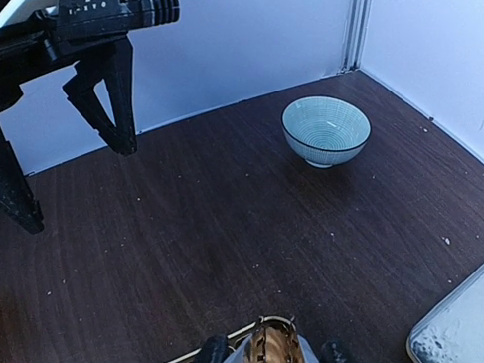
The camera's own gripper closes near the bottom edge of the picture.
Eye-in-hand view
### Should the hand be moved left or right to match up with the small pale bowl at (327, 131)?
right

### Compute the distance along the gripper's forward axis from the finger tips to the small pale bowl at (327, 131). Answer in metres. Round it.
0.37 metres

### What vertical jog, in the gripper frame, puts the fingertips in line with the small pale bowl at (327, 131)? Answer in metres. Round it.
0.05 metres down

